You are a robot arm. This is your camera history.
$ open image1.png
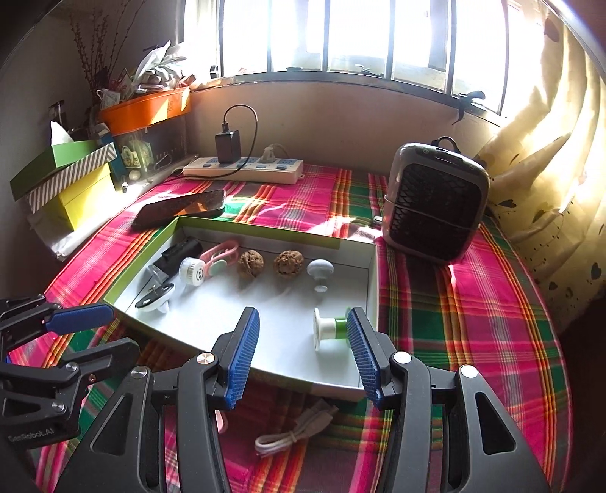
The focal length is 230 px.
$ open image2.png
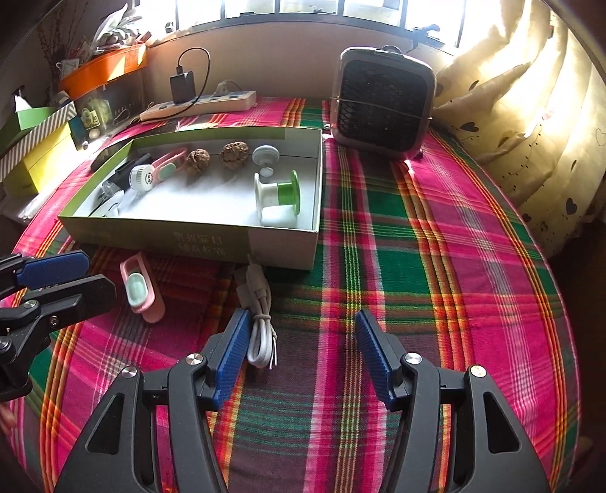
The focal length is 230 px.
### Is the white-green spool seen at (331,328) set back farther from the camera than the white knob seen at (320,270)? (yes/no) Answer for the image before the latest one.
no

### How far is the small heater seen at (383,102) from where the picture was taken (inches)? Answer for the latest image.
That's 8.0 in.

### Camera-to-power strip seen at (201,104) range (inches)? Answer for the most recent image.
About 13.7 in from the camera.

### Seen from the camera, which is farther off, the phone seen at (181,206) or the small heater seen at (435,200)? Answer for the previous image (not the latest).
The farther one is the phone.

